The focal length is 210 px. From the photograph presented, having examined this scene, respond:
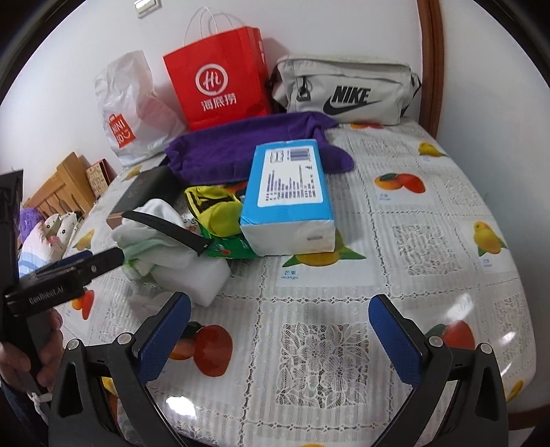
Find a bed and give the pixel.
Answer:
(45,224)

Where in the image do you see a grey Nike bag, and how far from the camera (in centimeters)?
(344, 89), 37.9 centimeters

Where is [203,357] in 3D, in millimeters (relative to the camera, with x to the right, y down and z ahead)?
(-73, 119, 169)

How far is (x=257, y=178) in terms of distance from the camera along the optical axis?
0.238 meters

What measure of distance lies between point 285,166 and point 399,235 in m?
0.159

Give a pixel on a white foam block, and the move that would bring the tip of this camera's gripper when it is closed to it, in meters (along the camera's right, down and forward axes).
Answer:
(196, 275), offset (-0.080, 0.003, 0.058)

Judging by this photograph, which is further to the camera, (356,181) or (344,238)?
(356,181)

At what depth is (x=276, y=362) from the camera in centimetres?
16.1

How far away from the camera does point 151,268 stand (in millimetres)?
199

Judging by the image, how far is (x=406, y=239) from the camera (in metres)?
0.217

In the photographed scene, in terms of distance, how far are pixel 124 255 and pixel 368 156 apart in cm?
38.7

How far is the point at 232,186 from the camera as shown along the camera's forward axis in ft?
1.093

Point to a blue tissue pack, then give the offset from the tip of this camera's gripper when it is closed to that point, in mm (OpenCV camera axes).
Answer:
(292, 193), offset (12, -77, 80)

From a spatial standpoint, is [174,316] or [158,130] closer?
[174,316]

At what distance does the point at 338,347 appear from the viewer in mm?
161

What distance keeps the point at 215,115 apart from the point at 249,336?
0.516 metres

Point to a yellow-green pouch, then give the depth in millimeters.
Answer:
(220, 210), 225 millimeters

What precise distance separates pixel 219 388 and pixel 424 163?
0.450m

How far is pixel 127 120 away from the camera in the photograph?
381mm

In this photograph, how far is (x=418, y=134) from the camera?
0.391 m

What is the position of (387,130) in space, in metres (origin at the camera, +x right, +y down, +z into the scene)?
(0.254, -0.243, 0.407)

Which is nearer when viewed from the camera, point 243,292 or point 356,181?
point 243,292
